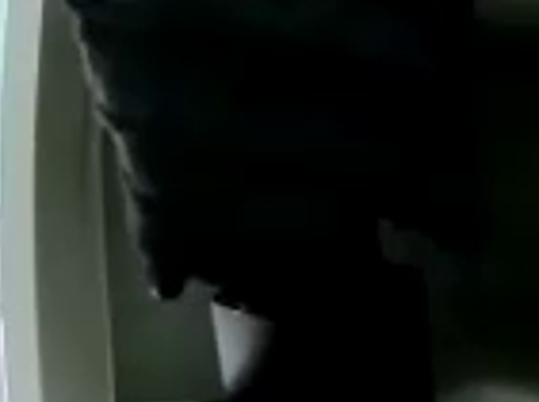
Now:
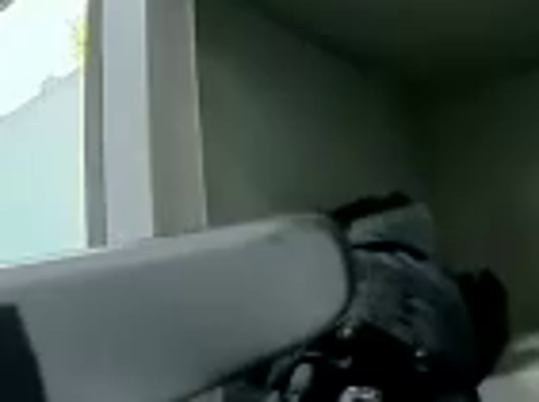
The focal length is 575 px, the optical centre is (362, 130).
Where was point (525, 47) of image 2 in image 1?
out of view
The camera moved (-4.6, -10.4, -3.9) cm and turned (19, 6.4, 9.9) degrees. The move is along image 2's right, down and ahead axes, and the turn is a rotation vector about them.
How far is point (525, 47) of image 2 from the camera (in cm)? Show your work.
Match in image 1: out of view, so can't triangulate
Depth ≈ 51.4 cm
